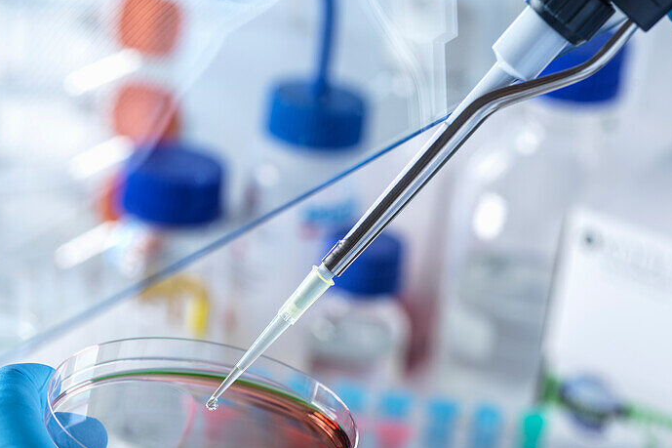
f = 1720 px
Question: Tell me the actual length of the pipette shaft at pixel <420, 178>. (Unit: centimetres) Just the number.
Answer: 16.3

